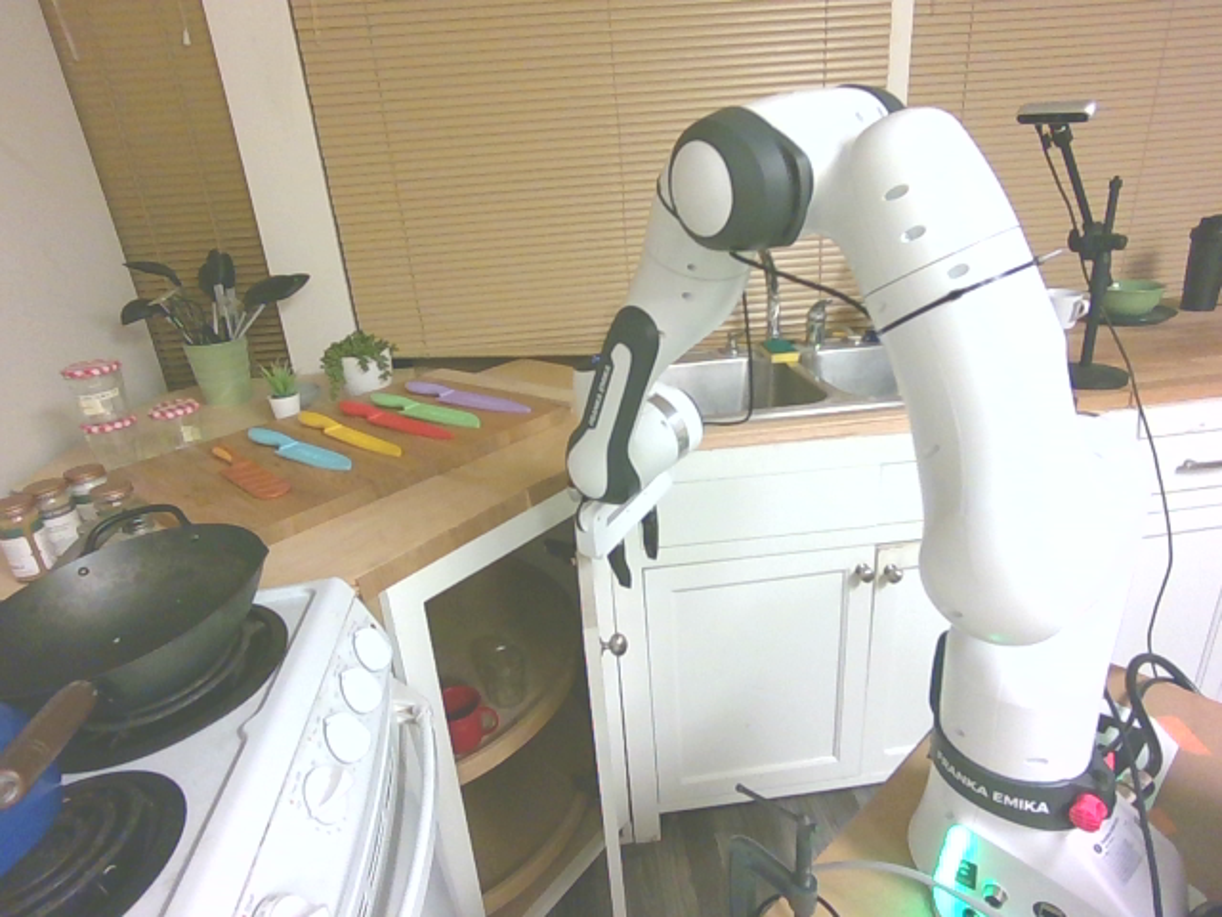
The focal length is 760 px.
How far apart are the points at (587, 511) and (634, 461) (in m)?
0.17
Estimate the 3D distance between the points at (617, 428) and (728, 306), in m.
0.17
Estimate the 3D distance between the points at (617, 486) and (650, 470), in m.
0.05
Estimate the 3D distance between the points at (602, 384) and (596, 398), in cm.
2.0
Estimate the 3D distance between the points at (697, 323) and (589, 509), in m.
0.34
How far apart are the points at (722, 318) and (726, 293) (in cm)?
3.7
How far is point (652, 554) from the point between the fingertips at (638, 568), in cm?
3.1
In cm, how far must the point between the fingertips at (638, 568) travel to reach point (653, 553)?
3.3
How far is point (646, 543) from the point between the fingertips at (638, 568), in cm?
3.9
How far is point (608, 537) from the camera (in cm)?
102.3
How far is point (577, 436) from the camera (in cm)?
86.7
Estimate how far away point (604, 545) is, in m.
1.02
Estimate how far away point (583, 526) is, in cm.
99.6
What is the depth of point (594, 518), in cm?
99.1
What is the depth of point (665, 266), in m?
0.72
